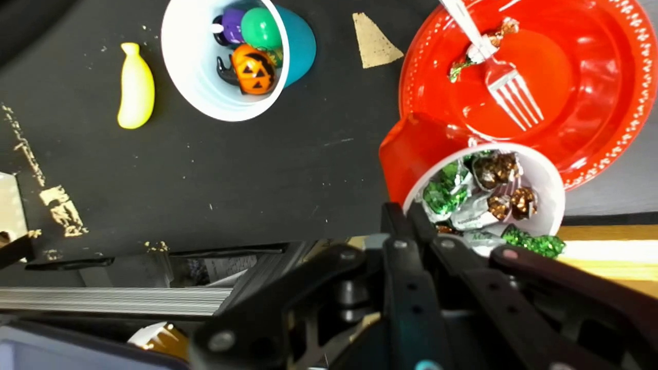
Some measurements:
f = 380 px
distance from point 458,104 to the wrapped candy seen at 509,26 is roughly 0.07 metres
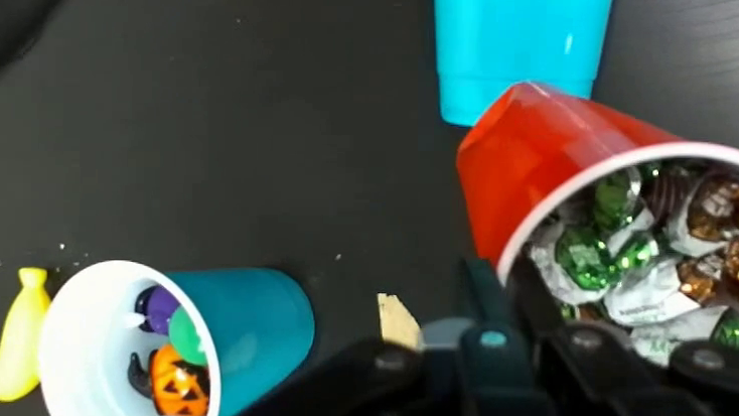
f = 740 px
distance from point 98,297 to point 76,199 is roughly 0.16 metres
